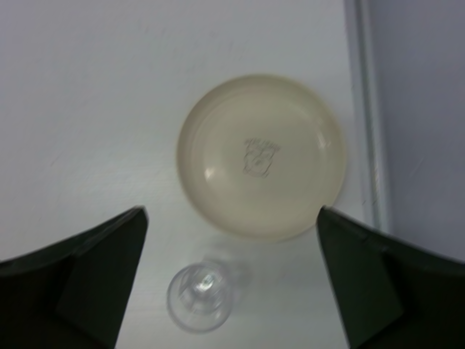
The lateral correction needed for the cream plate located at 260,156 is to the right.
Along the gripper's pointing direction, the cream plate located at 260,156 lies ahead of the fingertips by 16.5 cm.
